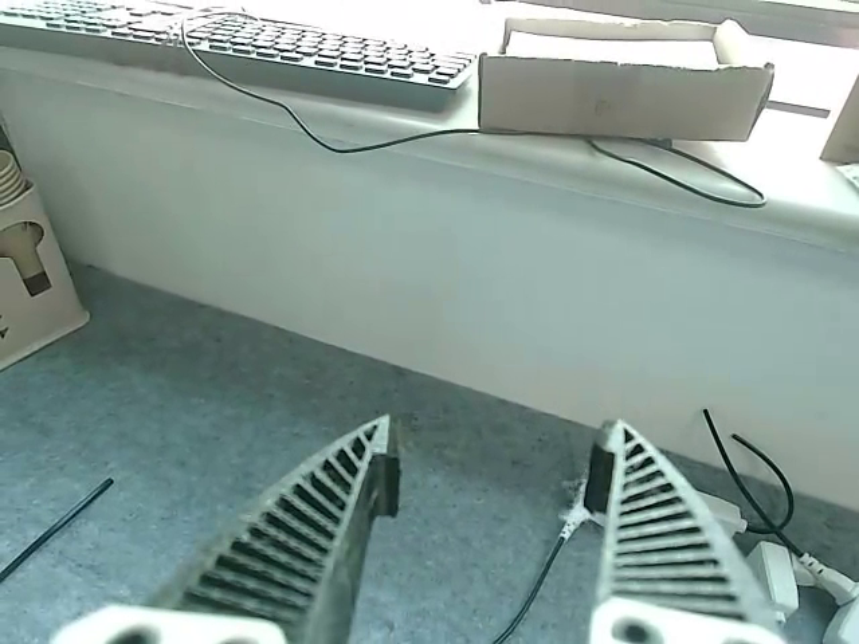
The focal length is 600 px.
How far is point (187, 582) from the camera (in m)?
0.083
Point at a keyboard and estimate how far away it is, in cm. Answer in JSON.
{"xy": [270, 46], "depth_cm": 46.9}
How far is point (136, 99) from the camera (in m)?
0.553
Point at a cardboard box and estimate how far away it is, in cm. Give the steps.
Pixel: (624, 94)
Edge pixels: (479, 74), (771, 82)
Span in pixels = √((771 - 479)² + (82 - 74)²) = 292 px
True span ≈ 18.1 cm
Distance = focal length · true span / span in pixels = 600 · 18.1 / 292 = 37.2 cm
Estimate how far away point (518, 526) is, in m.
0.482
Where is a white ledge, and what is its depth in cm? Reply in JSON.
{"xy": [404, 269], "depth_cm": 54.5}
